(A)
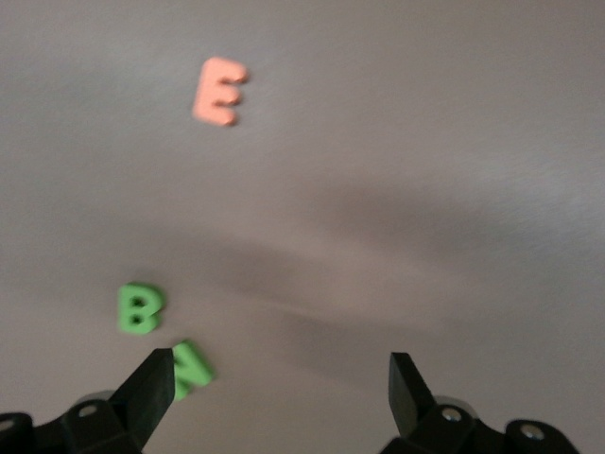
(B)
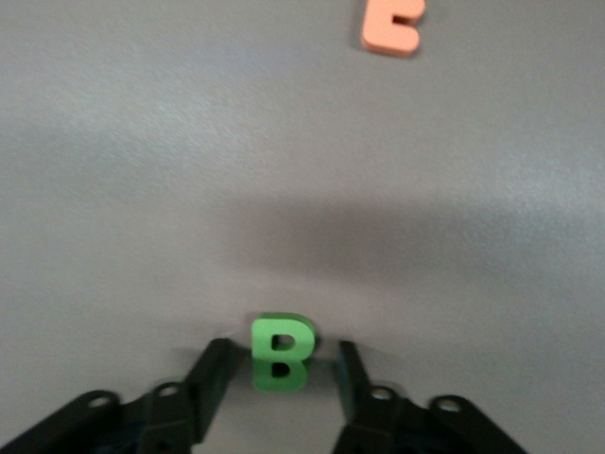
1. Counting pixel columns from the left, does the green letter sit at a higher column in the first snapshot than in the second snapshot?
no
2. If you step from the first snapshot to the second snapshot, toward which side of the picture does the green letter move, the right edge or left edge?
right edge
